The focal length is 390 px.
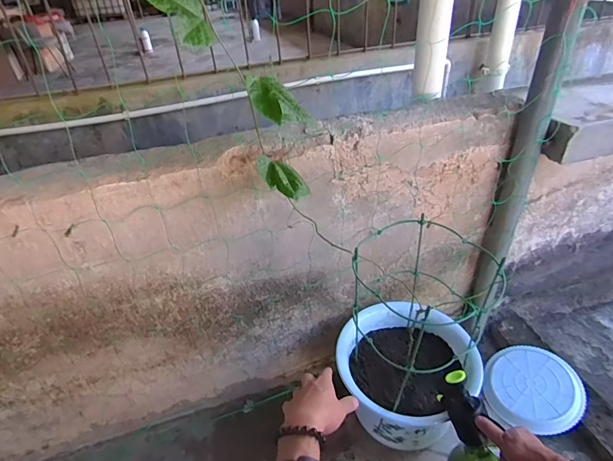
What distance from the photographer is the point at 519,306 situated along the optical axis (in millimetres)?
1316

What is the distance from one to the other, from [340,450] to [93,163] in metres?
0.898

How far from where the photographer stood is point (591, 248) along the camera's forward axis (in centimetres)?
130.3

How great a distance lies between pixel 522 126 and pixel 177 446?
1182 millimetres

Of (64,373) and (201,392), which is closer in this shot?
(64,373)

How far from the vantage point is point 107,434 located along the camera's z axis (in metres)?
1.071

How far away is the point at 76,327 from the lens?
33.67 inches

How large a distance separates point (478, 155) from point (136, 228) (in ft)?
2.544

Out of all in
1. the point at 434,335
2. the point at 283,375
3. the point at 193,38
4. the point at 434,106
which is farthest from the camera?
the point at 283,375

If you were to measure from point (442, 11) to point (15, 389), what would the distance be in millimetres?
1297

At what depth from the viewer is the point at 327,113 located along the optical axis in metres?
1.491

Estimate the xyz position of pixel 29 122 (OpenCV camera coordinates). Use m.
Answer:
(-0.844, -0.330, 1.186)

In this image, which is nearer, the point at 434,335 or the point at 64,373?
the point at 64,373

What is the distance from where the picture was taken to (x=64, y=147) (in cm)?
126.4

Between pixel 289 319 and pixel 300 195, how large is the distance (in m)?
0.489

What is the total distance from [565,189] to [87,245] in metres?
1.218

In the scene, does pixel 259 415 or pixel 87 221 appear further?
pixel 259 415

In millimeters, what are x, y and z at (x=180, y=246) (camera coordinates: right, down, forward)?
(-262, 33, 812)

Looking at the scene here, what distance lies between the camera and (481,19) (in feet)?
4.984

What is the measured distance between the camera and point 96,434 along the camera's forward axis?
1056mm

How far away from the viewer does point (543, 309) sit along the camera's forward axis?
1.337 metres

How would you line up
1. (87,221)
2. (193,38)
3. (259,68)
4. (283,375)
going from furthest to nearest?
(259,68)
(283,375)
(87,221)
(193,38)

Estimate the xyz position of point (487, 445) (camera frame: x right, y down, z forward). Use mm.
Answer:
(351, 417, 752)
